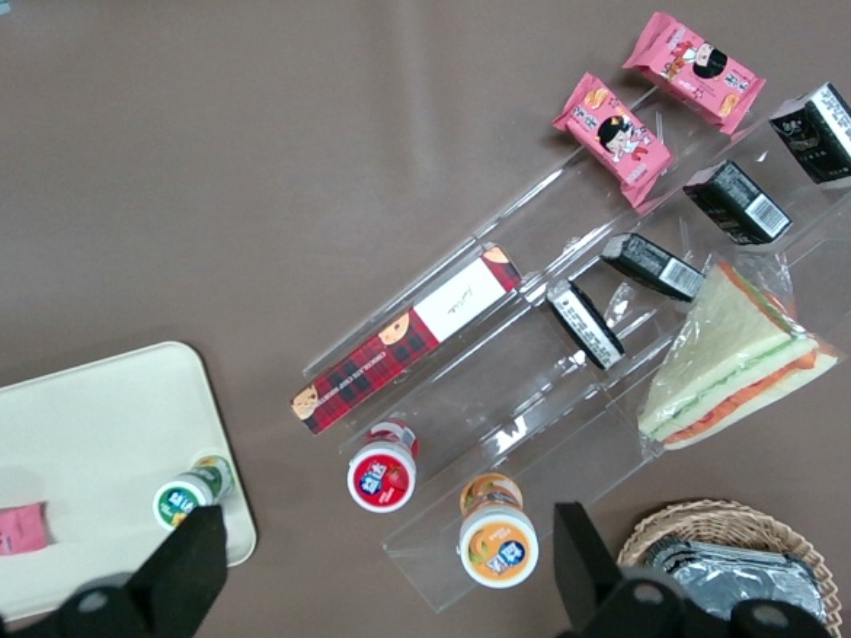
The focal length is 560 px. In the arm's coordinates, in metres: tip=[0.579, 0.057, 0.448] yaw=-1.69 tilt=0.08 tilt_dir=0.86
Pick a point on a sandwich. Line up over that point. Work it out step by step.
Sandwich: pixel (741, 355)
Going straight down, the gripper lands at: (451, 330)
Offset right in the picture ≈ 0.198 m
Offset up in the picture ≈ 0.006 m (as if seen from straight overhead; perspective puts the point's pixel below the landing spot)
Picture right, in the arm's axes = (cos(yaw), sin(yaw)) = (cos(-1.69), sin(-1.69)) = (-0.119, -0.993)
Picture up, in the arm's axes = (-sin(yaw), cos(yaw)) = (0.993, -0.119)
Move = offset right * picture right + offset up * picture up = 0.198 * (-0.119, -0.993) + 0.006 * (0.993, -0.119) = (-0.018, -0.197) m
Goal = tip + move = (0.579, 0.057) + (-0.018, -0.197) = (0.561, -0.140) m
Length of the move = sqrt((-0.018)^2 + (-0.197)^2) = 0.198 m
Already lined up (within 0.02 m)? 0.198 >= 0.02, so no
